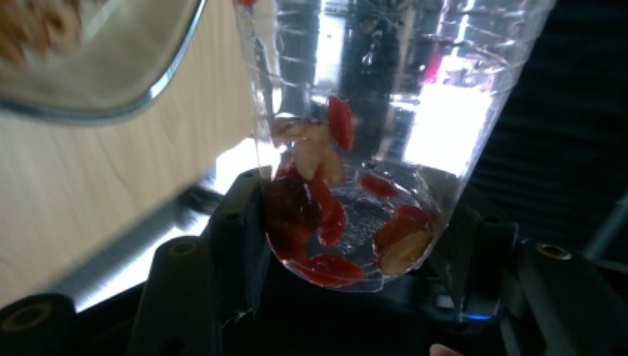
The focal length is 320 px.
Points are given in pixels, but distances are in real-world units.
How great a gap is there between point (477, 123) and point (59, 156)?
0.260m

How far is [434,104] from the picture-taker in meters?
0.064

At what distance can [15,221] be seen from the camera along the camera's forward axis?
0.672 ft

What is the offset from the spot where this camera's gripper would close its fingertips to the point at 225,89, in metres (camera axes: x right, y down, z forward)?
(-0.116, -0.114, 0.282)

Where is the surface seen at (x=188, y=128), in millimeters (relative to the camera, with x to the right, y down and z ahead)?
(-134, -53, 346)

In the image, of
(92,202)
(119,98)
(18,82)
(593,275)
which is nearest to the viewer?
(593,275)

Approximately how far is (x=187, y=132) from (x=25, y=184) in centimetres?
15.7

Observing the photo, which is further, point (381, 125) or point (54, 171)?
point (54, 171)

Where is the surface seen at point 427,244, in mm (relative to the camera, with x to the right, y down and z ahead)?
(29, 17, 81)

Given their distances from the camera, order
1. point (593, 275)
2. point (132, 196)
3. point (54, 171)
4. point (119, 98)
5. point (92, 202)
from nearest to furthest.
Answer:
point (593, 275), point (119, 98), point (54, 171), point (92, 202), point (132, 196)

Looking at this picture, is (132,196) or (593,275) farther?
(132,196)

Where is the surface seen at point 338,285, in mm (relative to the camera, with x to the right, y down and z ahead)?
(6, 28, 84)

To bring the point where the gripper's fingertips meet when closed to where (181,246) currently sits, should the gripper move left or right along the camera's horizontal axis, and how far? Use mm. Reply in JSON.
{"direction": "left", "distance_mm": 38}

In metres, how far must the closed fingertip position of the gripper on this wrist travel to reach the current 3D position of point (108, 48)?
0.100

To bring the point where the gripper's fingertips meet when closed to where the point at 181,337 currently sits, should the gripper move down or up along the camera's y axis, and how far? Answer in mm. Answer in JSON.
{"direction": "down", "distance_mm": 17}

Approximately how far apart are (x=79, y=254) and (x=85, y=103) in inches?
8.40

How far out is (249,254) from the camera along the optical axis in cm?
7.7

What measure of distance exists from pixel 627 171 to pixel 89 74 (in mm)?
1902

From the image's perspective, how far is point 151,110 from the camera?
0.947ft

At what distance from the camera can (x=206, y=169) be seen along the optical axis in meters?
0.399

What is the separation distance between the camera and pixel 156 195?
1.063ft

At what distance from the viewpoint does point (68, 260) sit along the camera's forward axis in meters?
0.248

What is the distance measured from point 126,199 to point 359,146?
0.284 m

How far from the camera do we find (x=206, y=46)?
1.109 feet

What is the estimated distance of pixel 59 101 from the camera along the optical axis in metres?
0.092

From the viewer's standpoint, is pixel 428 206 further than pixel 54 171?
No

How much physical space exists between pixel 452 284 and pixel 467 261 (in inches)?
0.41
